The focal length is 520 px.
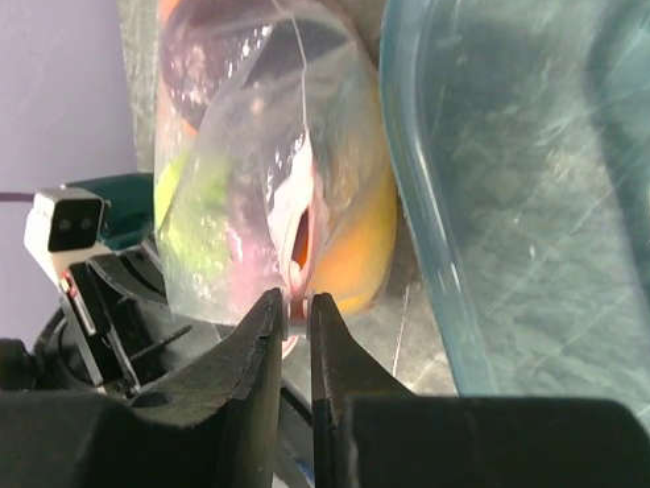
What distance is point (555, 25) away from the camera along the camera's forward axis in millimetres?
211

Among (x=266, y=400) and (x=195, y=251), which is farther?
(x=195, y=251)

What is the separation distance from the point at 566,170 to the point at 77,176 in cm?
65.2

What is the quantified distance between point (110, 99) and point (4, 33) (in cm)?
13.9

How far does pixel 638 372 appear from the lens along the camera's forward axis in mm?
224

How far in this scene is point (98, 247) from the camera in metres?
0.394

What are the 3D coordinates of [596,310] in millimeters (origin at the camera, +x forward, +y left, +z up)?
(232, -121, -30)

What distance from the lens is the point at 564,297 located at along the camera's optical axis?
0.797ft

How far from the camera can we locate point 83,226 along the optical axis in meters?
0.377

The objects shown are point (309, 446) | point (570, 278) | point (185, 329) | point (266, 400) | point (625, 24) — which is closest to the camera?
point (266, 400)

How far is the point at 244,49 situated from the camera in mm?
215

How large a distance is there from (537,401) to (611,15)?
0.210 metres

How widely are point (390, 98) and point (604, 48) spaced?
0.294 feet

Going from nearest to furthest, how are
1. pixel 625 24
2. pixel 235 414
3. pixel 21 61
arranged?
pixel 235 414
pixel 625 24
pixel 21 61

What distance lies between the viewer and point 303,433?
50.6 centimetres

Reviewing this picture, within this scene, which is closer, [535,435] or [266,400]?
[535,435]

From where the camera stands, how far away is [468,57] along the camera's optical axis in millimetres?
248

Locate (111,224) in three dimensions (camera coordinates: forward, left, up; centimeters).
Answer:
(57.9, 24.2, 2.2)

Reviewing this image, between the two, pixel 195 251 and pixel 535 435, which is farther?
pixel 195 251

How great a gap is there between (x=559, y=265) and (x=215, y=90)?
17.6 cm

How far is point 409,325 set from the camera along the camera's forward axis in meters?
0.339

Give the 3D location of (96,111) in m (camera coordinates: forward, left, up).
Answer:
(0.677, 0.304, 0.176)
